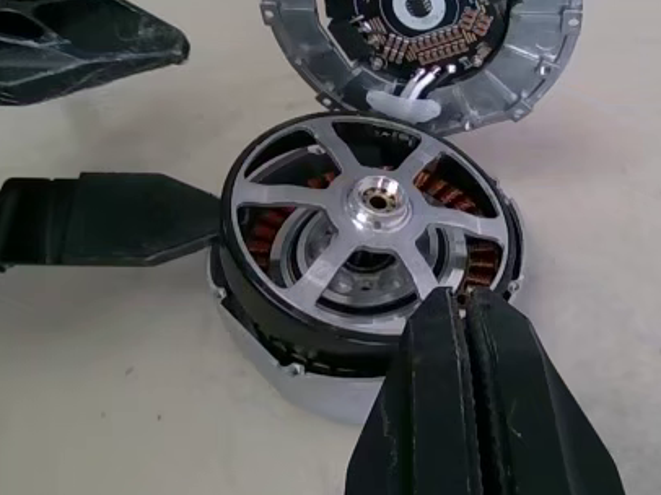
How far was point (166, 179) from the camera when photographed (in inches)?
7.11

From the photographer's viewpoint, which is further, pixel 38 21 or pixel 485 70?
pixel 485 70

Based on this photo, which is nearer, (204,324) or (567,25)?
(567,25)

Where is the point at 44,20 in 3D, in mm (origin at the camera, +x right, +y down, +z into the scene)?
(-53, -43, 123)

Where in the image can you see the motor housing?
(365, 266)

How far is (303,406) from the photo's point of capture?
17.1 cm

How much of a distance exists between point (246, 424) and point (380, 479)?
11.2 cm

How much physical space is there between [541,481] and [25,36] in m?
0.114

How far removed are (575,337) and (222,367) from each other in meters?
0.098

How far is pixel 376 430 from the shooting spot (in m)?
0.072

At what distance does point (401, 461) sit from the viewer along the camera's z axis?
0.068 m

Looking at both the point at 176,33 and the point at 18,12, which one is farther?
the point at 176,33

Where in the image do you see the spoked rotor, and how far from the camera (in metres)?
(375,212), 0.162 metres

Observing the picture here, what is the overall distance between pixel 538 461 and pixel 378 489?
0.016 m

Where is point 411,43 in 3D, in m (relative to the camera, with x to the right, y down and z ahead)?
(0.022, -0.055, 0.170)

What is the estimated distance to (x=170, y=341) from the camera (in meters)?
0.187

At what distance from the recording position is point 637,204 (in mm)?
200

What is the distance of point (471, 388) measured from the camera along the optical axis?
0.242 ft

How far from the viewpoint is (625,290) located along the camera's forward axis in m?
0.181
